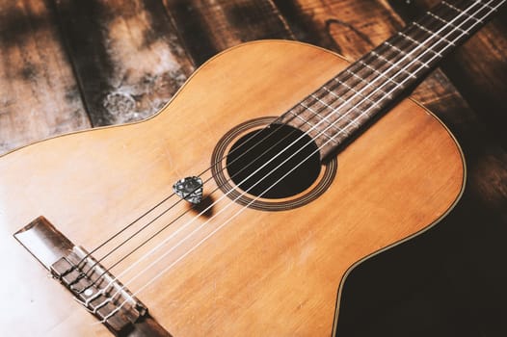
Please work out how wide the sound hole at (274, 162) is. [millimetres]
approx. 90 mm
How far would I have to move to get from the sound hole at (274, 162) to the fret at (331, 107) in a straight line, in millimetres?
approx. 84 mm
What's the distance to the sound hole at (274, 162) from the camera position, in millimetres?
approx. 608 mm
